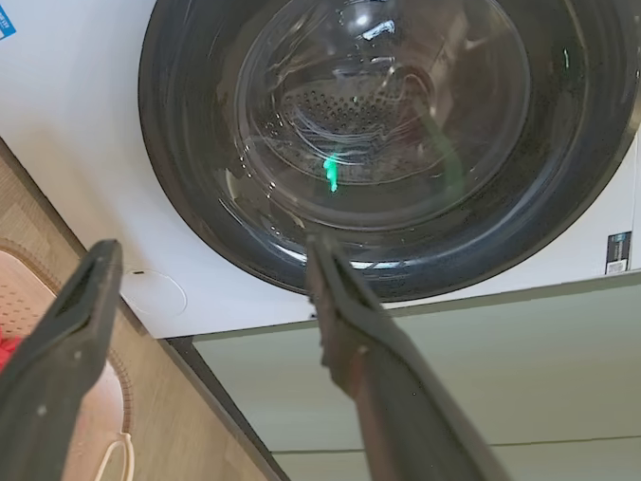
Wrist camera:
Distance between the spot at (621,471) and the spot at (135,325) please
Use centimetres. Tell me briefly. -> Straight line: 96.1 cm.
Distance between the spot at (451,286) and the spot at (198,277) please
Use centimetres. Tell me briefly. -> Straight line: 33.8 cm.
Distance between the spot at (613,223) and the spot at (315,74) please
Use centimetres. Tell me briefly. -> Straight line: 37.9 cm.
quick check: the spot at (135,325) or the spot at (198,277) closer to cam? Tell me briefly. -> The spot at (198,277), by the look of it.
Looking at this photo, what's the depth of the spot at (451,286) in centimetres? Tell me briefly. -> Roughly 61.6 cm.
